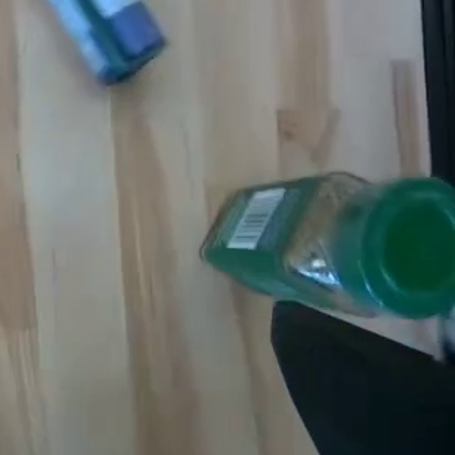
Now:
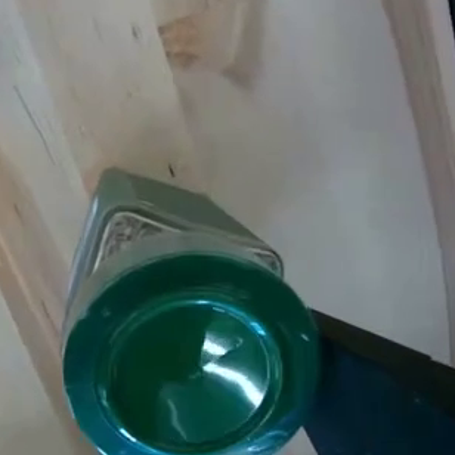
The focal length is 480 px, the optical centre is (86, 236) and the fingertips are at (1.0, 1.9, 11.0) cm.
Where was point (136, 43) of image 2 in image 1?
[262, 115]
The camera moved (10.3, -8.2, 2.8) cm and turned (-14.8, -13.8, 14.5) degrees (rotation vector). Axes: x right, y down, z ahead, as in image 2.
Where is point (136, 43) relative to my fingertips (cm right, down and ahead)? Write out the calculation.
Match in image 1: (262, 115)
Lens distortion: small
Without the rotation = (262, 115) rotated by (14.8, 13.8, -14.5) degrees = (377, -127)
Parallax in x = 377 - 136 = 241 px
Pixels from centre = 377 - 86 = 291 px
Depth = (focal length * move right - pixels from centre * move ahead) / parallax = (480 * 10.3 - 291 * 2.8) / 241 = (4944 - 814.8) / 241 = 4129.2 / 241 = 17.1 cm
Right of the camera = (x - centre x) * depth / focal length = (136 - 86) * 17.1 / 480 = 1.8 cm
Down from the camera = (y - centre y) * depth / focal length = (43 - 236) * 17.1 / 480 = -6.9 cm
Offset = (right, down, depth) - fingertips = (1.8, -6.9, 17.1) - (1.0, 1.9, 11.0) = (0.8, -8.8, 6.1) cm
Would closing now pinch that exact spot? no
